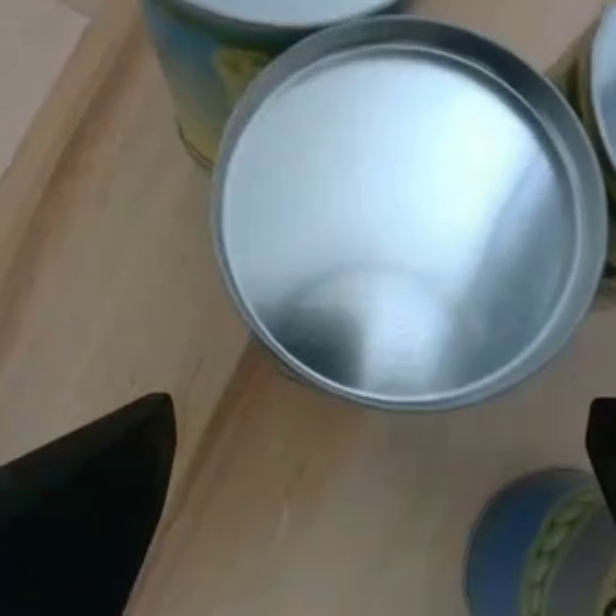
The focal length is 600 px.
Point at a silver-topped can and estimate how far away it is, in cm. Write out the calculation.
Position in the image: (412, 198)
Edges: (213, 213), (604, 213)
Apparent span = 604 − 213 = 391 px
Real span ≈ 6.9 cm
Distance = focal length × real span ÷ apparent span = 600 × 6.9 ÷ 391 = 10.6 cm
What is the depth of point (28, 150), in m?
0.191
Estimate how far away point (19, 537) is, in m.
0.061
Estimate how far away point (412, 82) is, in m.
0.106
